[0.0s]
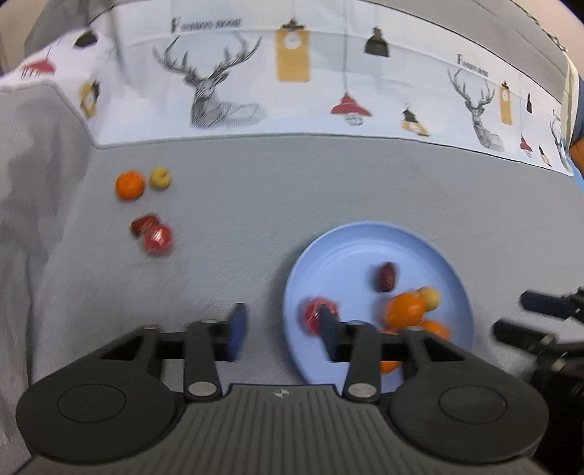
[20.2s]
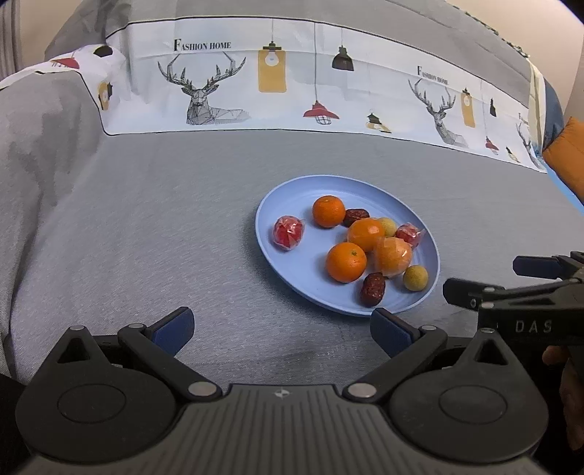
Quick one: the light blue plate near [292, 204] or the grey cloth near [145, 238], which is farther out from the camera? The light blue plate.
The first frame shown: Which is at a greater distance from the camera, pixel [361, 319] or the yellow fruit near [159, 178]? The yellow fruit near [159, 178].
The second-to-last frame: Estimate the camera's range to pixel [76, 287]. 22.1 cm.
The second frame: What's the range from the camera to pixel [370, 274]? 24.3 cm.
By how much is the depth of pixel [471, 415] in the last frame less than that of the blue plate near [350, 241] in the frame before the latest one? 23.6 cm.
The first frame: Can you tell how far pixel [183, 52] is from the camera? 36.7 cm.
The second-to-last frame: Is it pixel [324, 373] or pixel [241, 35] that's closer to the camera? Pixel [324, 373].
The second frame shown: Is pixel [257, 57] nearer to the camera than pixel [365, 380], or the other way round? Pixel [365, 380].
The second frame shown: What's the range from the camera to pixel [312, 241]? 28.4 cm.
